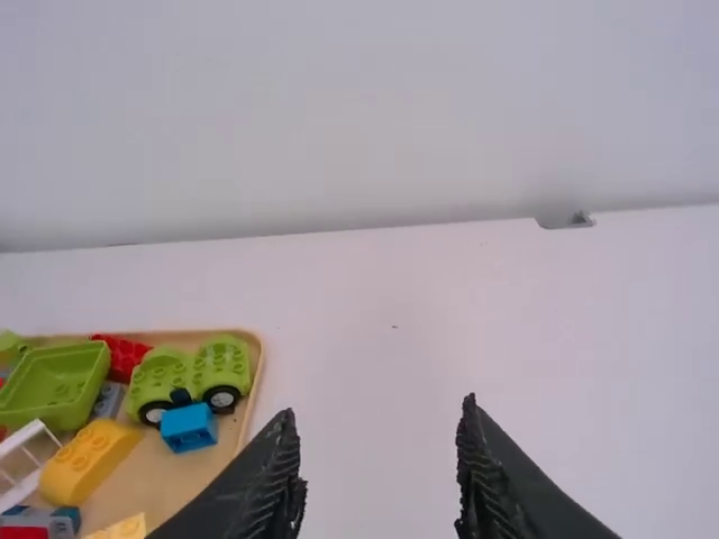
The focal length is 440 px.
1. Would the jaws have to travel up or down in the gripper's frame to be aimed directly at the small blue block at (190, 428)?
down
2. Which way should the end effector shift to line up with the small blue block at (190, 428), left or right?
left
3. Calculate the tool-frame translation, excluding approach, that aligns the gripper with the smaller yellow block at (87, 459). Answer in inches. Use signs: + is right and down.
(-7.7, 6.9)
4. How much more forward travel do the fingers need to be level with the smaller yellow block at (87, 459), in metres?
0.142
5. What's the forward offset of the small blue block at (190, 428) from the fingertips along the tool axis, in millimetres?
159
